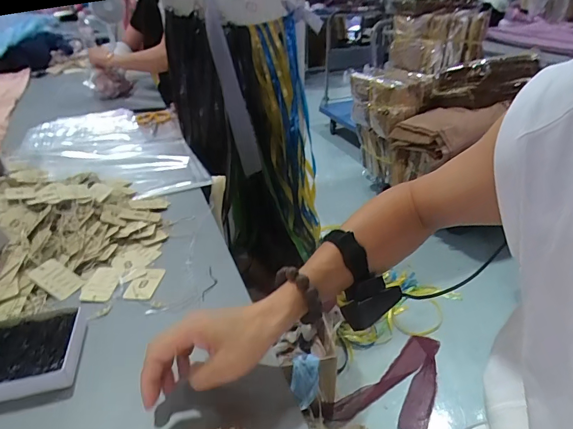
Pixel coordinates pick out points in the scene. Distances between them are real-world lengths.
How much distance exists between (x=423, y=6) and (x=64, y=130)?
1632 millimetres

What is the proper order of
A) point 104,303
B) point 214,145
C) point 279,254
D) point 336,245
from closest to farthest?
1. point 336,245
2. point 104,303
3. point 214,145
4. point 279,254

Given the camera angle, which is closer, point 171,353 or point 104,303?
point 171,353

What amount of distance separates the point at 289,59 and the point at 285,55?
34mm

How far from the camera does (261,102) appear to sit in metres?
0.963

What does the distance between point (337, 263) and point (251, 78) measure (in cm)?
61.4

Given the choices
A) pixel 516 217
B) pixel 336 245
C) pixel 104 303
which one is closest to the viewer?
pixel 516 217

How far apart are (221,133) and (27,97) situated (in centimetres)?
77.3

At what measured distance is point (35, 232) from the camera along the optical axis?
57.8cm

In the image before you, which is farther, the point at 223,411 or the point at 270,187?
the point at 270,187

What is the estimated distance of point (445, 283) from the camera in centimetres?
156.0

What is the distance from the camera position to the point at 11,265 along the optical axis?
1.768 feet

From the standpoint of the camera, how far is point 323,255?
41.8 cm

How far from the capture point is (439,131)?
1548mm

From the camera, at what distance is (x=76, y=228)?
595mm

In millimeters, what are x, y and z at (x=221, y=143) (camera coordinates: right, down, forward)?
(-175, -192, 1051)

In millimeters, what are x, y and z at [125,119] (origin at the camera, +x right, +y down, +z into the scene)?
(-464, -274, 1130)

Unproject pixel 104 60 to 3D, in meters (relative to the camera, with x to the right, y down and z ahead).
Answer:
(-0.644, -0.543, 1.383)

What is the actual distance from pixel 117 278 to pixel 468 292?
4.327 ft

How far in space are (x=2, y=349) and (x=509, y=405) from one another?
1.762ft

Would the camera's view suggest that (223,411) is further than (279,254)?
No

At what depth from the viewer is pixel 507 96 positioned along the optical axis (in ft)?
5.386

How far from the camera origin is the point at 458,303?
56.79 inches
